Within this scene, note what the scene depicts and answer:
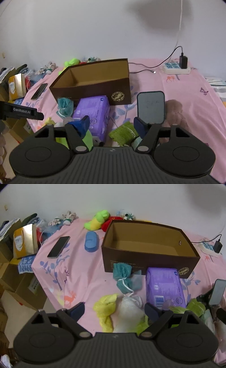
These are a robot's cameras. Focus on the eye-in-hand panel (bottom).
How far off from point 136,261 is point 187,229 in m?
0.623

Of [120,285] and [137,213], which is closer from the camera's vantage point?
[120,285]

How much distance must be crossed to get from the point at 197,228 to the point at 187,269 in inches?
21.42

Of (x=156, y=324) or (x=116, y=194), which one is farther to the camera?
(x=116, y=194)

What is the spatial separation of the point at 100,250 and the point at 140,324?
38.7 cm

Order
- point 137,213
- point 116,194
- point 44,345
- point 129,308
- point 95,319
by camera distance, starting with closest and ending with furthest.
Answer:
point 44,345 < point 129,308 < point 95,319 < point 116,194 < point 137,213

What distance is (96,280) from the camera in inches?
13.82

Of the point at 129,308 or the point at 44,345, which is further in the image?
the point at 129,308

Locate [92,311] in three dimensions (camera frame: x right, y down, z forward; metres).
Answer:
(-0.070, 0.095, 0.287)

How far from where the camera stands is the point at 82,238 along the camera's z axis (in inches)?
20.46

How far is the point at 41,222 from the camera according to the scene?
57.4cm

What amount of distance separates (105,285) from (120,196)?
57.4cm

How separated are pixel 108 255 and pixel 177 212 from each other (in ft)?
1.982

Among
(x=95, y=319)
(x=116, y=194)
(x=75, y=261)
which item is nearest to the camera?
(x=95, y=319)

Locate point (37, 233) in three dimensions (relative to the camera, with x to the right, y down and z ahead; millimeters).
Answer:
(-532, -300, 505)

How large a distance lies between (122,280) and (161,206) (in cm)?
58.6

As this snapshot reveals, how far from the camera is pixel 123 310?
23.9 cm

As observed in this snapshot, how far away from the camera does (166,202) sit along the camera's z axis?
19.05 inches

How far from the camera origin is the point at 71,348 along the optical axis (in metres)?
0.043

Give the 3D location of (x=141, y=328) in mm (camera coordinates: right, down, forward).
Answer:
(44, 91, 171)

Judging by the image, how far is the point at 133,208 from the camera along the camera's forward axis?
1.885ft

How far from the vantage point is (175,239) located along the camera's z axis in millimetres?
429

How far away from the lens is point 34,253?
0.482 meters
